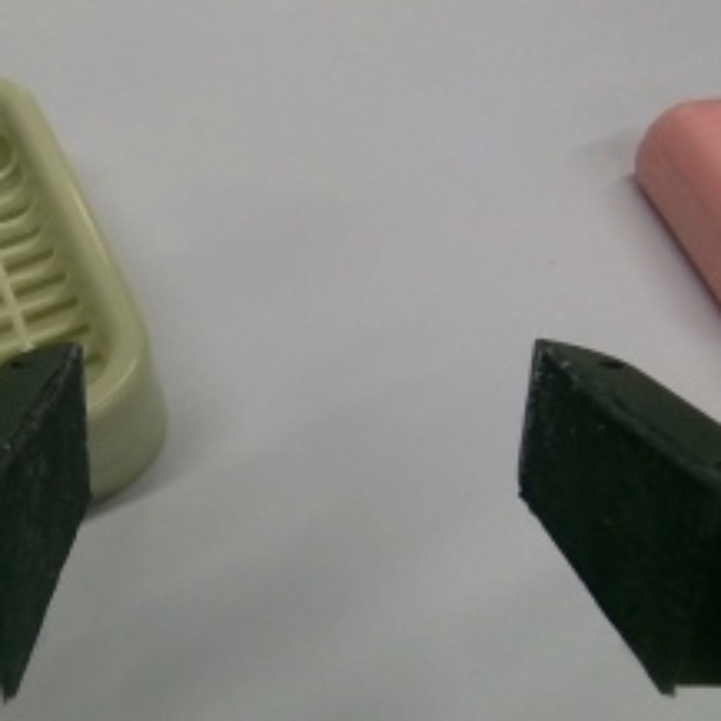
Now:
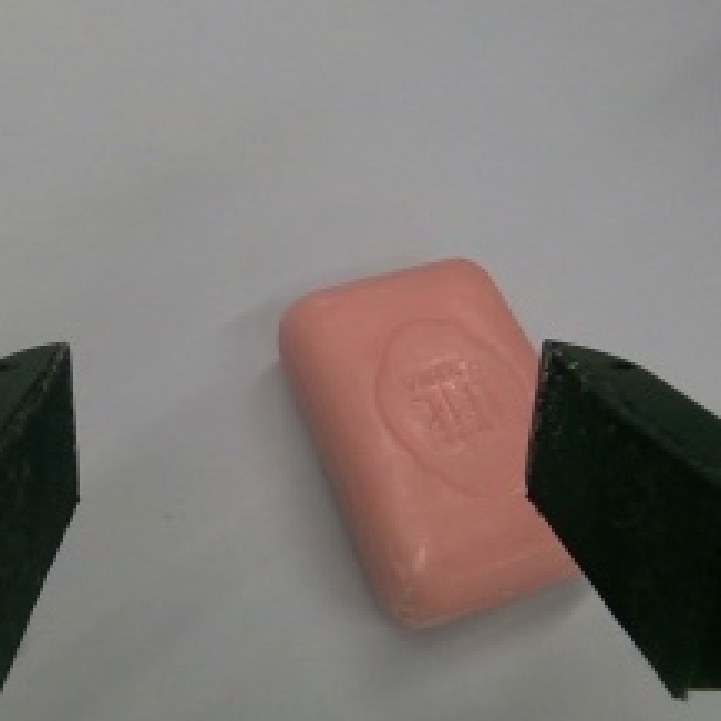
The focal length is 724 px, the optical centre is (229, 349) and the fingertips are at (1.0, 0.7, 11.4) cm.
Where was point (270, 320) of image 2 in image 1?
[625, 143]
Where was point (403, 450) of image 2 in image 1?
out of view
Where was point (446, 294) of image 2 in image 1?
out of view
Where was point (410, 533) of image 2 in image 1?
out of view
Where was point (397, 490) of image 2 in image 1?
out of view
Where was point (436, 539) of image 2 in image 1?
out of view
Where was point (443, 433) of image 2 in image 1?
out of view
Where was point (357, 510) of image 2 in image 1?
out of view
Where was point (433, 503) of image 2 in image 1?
out of view
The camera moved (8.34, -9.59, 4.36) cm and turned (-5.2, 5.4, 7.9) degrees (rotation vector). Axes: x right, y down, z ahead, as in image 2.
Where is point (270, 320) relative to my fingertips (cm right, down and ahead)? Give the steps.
Same point in image 1: (625, 143)
Lens distortion: small
Corrected for the turn = (625, 143) rotated by (5.2, -5.4, -7.9) degrees = (516, 33)
Parallax in y = 33 - 320 = -287 px
Pixels from centre = 33 - 349 = -316 px
Depth = (focal length * move down - pixels from centre * move ahead) / parallax = (724 * (-9.59) - (-316) * 4.36) / (-287) = (-6943.16 - (-1377.76)) / (-287) = -5565.4 / (-287) = 19.4 cm
Right of the camera = (x - centre x) * depth / focal length = (270 - 229) * 19.4 / 724 = 1.1 cm
Down from the camera = (y - centre y) * depth / focal length = (320 - 349) * 19.4 / 724 = -0.8 cm
From the fingertips = (right, down, depth) - fingertips = (1.1, -0.8, 19.4) - (1.0, 0.7, 11.4) = (0.1, -1.5, 8.0) cm
Is that point where the fingertips would close? no
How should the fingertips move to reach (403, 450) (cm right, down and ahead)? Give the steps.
Same point in image 1: out of view, so can't triangulate
Estimated depth ≈ 14.9 cm
Right of the camera = (x - centre x) * depth / focal length = (403 - 229) * 14.9 / 724 = 3.6 cm
Down from the camera = (y - centre y) * depth / focal length = (450 - 349) * 14.9 / 724 = 2.1 cm
From the fingertips = (right, down, depth) - fingertips = (3.6, 2.1, 14.9) - (1.0, 0.7, 11.4) = (2.6, 1.4, 3.5) cm
Is that point where the fingertips would close? no
